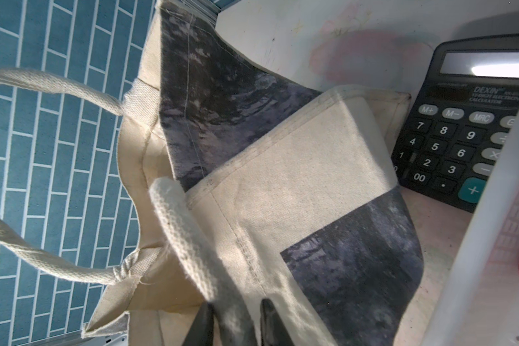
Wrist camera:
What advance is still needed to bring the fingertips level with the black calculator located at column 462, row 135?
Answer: 15.9 cm.
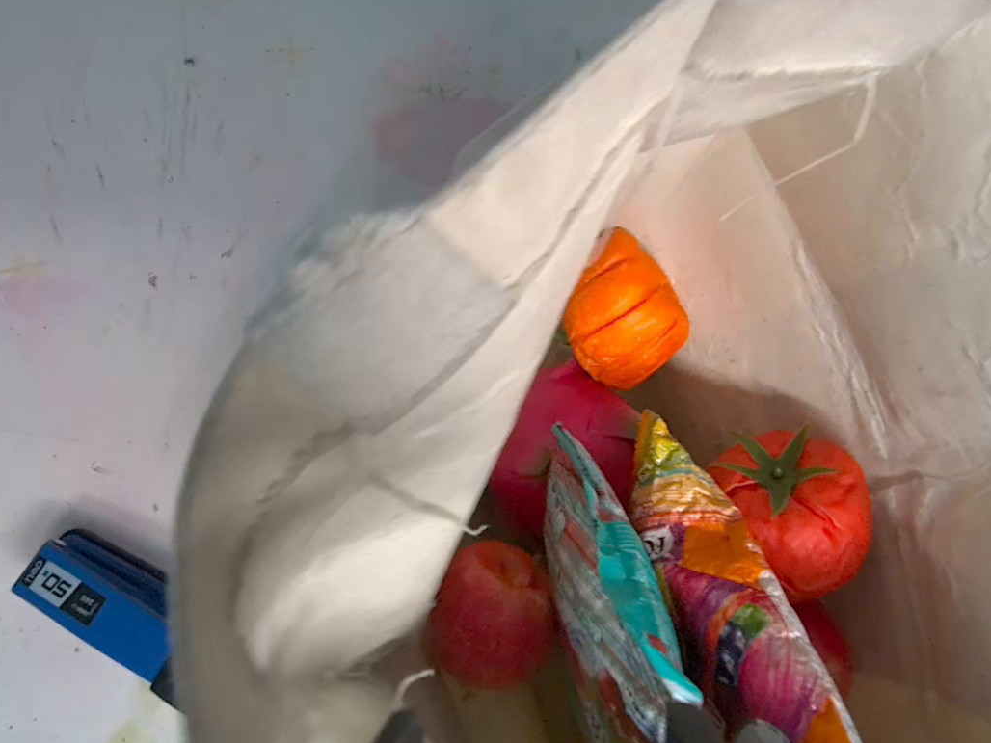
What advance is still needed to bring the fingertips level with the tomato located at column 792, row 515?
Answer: 14.5 cm.
